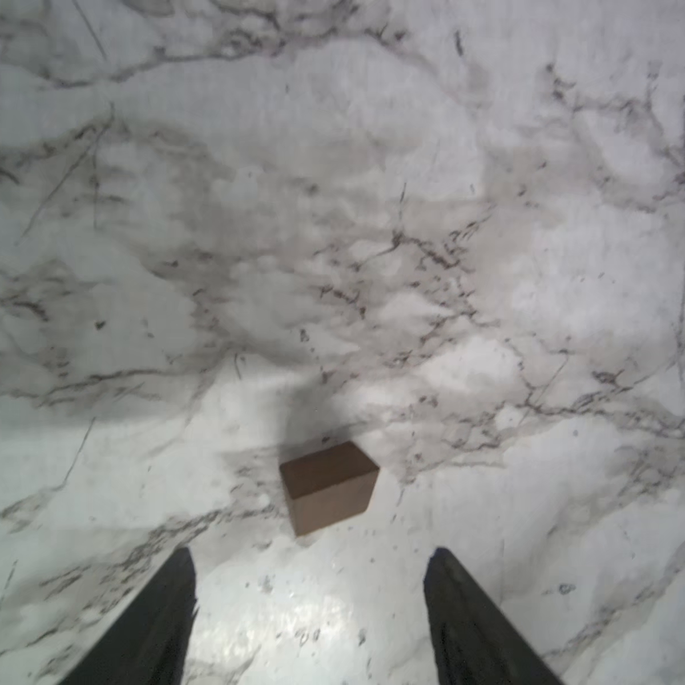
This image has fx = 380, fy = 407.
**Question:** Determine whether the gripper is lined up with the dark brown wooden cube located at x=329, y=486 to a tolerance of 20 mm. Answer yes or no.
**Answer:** yes

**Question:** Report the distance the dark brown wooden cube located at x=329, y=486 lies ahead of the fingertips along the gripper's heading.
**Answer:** 32 mm

